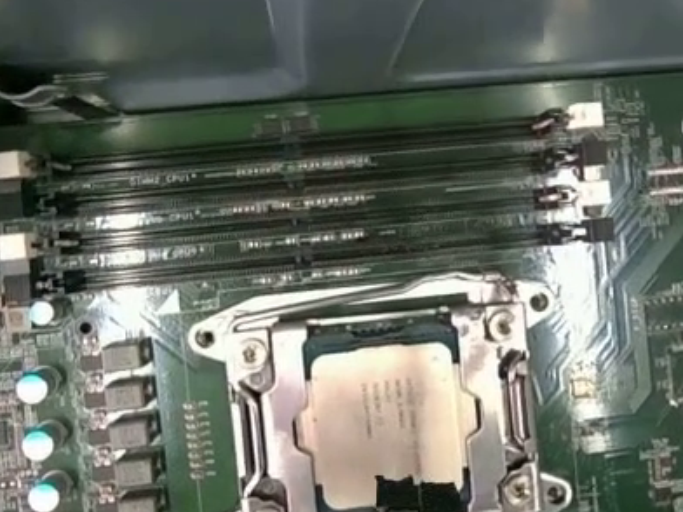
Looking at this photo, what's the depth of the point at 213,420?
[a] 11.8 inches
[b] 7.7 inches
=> [b] 7.7 inches
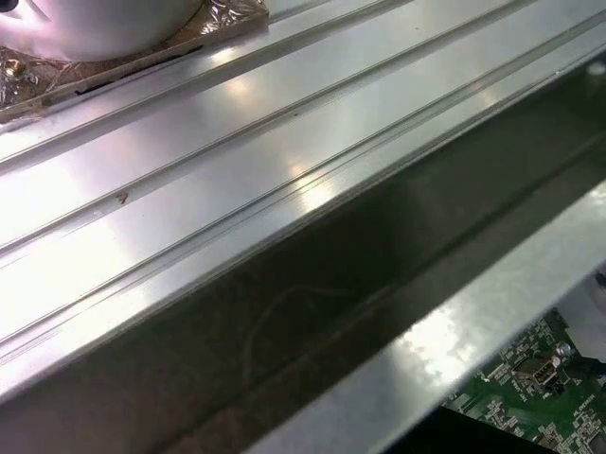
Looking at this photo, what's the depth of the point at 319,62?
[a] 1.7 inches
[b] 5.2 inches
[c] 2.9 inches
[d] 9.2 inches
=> [d] 9.2 inches
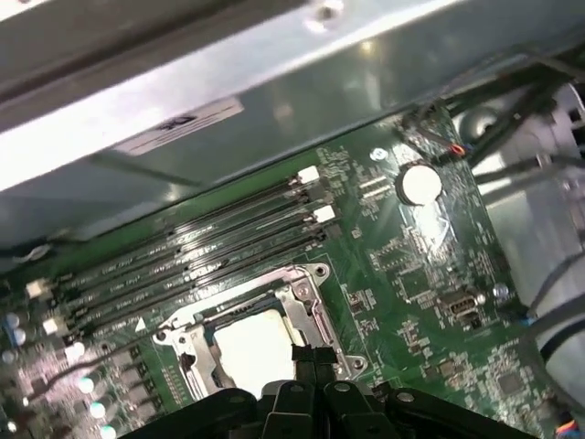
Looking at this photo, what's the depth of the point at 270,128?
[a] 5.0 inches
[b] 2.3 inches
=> [a] 5.0 inches
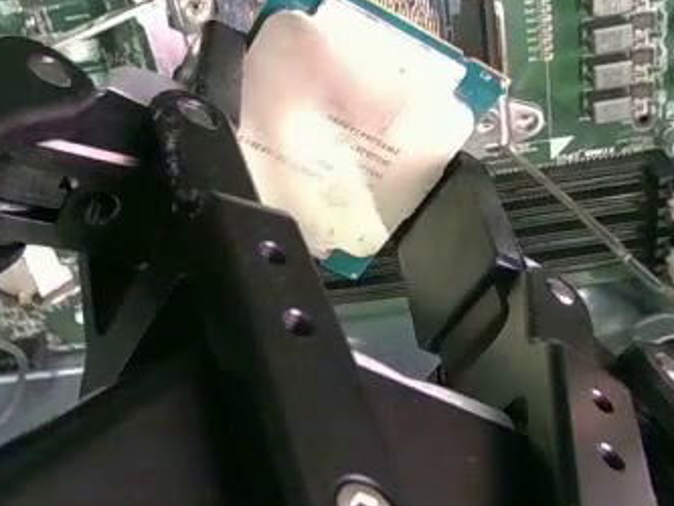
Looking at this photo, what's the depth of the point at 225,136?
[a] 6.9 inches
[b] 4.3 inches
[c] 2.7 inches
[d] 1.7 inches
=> [b] 4.3 inches
